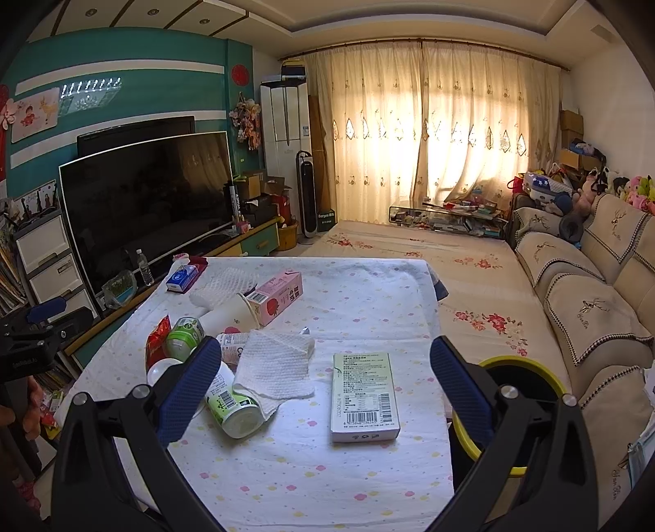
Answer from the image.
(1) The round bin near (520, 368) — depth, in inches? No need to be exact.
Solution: Roughly 13in.
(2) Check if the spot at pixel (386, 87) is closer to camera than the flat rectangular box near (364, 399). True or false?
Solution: False.
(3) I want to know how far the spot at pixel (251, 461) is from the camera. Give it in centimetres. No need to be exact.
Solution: Roughly 21cm.
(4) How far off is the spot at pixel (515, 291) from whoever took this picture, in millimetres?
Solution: Roughly 1278mm.
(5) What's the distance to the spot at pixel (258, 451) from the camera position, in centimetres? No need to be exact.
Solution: Roughly 22cm.
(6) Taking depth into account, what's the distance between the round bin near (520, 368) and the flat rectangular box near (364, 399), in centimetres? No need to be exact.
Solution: Roughly 32cm.
